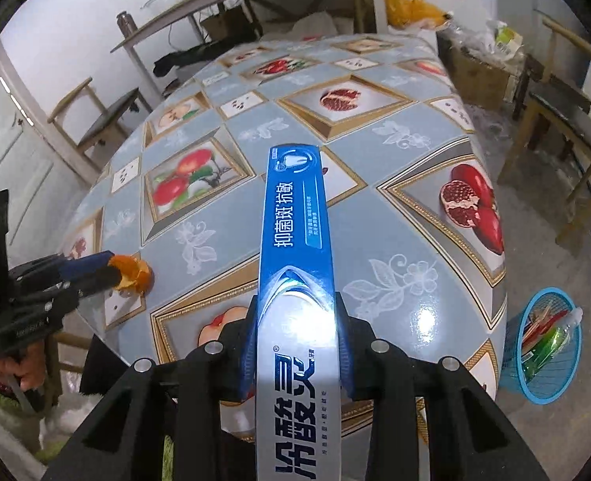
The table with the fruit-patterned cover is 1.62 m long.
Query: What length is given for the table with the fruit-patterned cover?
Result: The table's length is given as 1.62 m.
Query: Give me the range from the camera to the toothpaste box at pixel (297, 235). Give it in cm. A rough figure will do. Use a full sentence.
Result: The toothpaste box at pixel (297, 235) has a depth from the camera of 12 cm.
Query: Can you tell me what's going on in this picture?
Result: A black gripper holds a long blue and white box with Chinese writing over a table with a fruit-patterned cover, while another gripper at the left holds a small orange object and chairs stand around the room.
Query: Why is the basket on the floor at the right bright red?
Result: It's actually blue, not red.
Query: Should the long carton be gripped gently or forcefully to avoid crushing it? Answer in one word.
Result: Gently
Query: How far does the camera sit from the point at (341, 81) (cm)? A rough figure will do. Use a full sentence.
Result: Relative to the camera, the point at (341, 81) sits at a depth of 29 cm.
